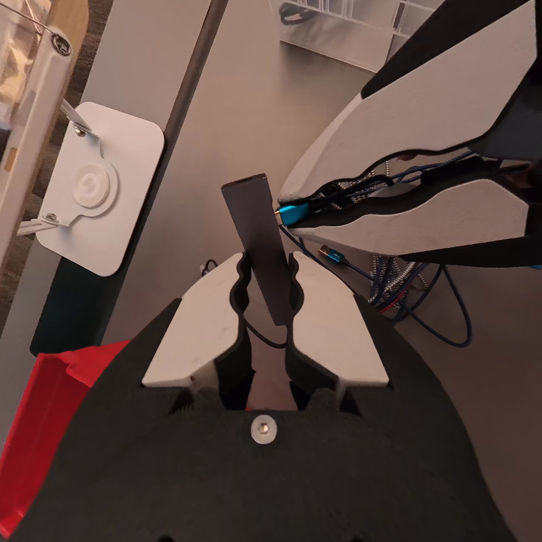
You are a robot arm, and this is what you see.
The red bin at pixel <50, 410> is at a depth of 25.0 cm.
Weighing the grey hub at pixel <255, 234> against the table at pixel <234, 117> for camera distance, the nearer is the grey hub.
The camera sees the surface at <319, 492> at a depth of 4.1 cm.
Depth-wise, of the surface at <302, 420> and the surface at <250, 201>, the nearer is the surface at <302, 420>.
